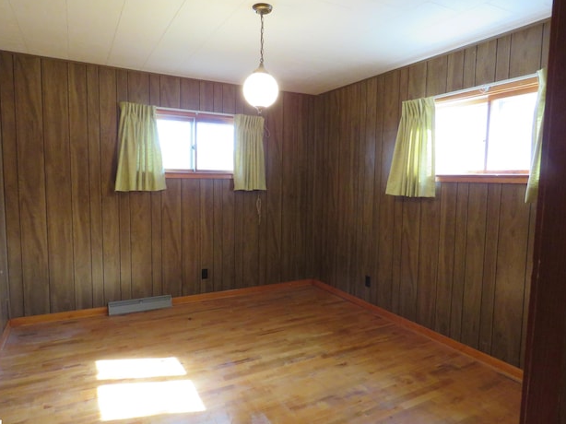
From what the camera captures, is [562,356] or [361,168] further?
[361,168]

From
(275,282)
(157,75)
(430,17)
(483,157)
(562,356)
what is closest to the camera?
(562,356)

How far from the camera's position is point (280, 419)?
7.02ft

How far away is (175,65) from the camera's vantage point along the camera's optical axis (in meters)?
3.61

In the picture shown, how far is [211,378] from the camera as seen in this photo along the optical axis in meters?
2.58

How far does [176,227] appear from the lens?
4090 millimetres

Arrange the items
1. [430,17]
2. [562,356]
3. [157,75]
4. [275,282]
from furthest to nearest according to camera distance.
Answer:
[275,282], [157,75], [430,17], [562,356]

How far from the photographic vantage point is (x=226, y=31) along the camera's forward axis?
2.77 metres

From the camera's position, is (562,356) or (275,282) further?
(275,282)

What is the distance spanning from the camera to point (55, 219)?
3.53m

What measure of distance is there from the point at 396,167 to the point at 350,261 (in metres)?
1.33

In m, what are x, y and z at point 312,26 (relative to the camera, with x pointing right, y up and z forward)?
(0.22, 1.36, 2.63)

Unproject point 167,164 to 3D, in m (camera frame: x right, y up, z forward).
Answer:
(-1.29, 0.53, 4.04)

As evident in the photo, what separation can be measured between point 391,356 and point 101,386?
2178 millimetres

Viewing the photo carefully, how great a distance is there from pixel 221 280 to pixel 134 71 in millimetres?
2513

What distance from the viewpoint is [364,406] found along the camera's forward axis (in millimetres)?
2296

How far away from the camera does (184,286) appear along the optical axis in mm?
4179

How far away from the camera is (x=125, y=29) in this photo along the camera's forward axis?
2.73 meters

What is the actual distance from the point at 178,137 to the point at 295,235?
1.94 metres

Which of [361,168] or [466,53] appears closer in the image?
[466,53]

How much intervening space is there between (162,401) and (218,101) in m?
3.13

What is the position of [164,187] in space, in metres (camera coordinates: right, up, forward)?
(-1.27, 0.26, 3.88)

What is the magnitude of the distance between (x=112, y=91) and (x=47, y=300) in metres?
2.18
